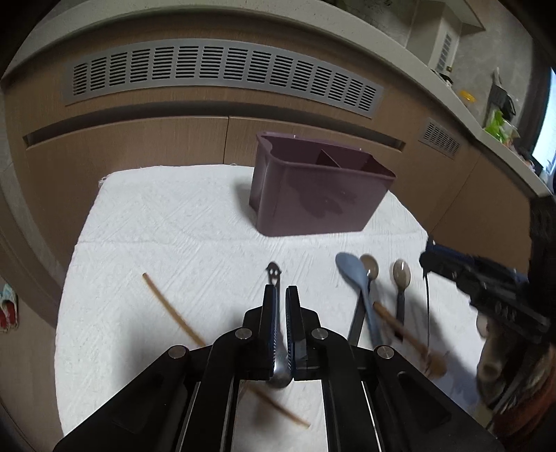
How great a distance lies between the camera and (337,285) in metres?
0.240

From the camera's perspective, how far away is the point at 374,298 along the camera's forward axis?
236 mm

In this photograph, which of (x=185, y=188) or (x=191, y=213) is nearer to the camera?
(x=191, y=213)

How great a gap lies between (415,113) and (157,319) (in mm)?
628

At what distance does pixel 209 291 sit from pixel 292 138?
0.208 meters

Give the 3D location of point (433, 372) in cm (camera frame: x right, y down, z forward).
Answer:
(19.0, 16.8, 16.8)

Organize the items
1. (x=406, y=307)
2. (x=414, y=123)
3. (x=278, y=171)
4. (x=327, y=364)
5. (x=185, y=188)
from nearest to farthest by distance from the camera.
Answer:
(x=327, y=364) → (x=278, y=171) → (x=406, y=307) → (x=185, y=188) → (x=414, y=123)

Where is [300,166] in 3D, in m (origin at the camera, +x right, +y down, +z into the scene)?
(0.021, -0.068, 0.202)

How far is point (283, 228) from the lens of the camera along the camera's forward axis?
266 mm

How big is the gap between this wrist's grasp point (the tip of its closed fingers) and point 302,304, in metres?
0.092

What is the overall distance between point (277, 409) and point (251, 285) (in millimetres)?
125

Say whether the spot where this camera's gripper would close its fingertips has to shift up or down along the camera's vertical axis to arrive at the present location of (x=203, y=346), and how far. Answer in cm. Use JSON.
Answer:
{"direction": "down", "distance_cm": 6.0}

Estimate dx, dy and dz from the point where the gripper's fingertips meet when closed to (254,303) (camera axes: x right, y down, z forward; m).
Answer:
(-0.023, 0.031, 0.070)

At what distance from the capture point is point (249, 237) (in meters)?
0.261

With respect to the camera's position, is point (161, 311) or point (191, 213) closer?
point (161, 311)

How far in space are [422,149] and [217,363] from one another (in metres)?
0.671

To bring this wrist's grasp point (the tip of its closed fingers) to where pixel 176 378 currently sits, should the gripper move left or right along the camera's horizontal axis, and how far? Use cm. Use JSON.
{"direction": "left", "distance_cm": 3.3}

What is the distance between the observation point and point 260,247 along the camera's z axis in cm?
25.4

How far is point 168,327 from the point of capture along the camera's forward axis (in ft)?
0.523

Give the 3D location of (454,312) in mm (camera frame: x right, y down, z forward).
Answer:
(287, 126, 244)

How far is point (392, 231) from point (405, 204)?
0.393 metres

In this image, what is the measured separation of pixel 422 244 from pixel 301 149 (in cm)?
29.1

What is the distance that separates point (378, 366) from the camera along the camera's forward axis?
57 mm

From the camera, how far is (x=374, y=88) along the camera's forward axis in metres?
0.324

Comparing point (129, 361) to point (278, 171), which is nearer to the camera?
point (129, 361)

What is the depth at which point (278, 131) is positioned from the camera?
0.356m

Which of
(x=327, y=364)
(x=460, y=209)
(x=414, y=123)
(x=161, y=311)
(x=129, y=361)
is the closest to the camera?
(x=327, y=364)
